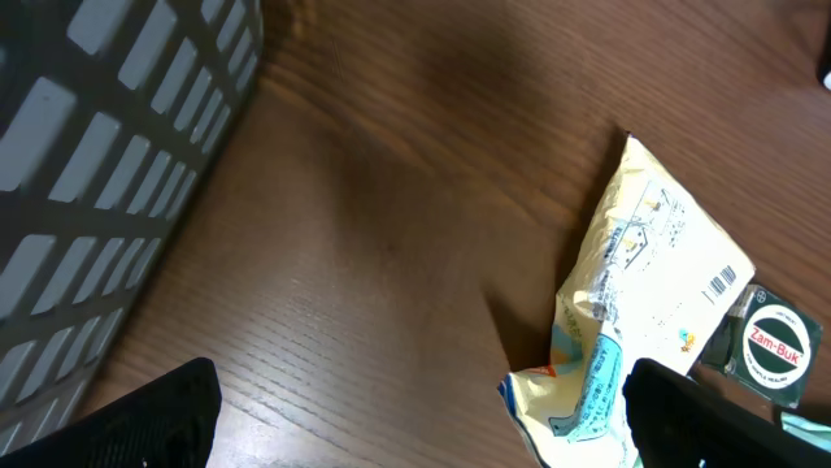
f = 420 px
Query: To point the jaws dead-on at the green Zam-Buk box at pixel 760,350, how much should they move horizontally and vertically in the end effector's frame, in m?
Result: right: 0.228 m; down: 0.119 m
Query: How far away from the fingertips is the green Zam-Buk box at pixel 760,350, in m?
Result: 0.295 m
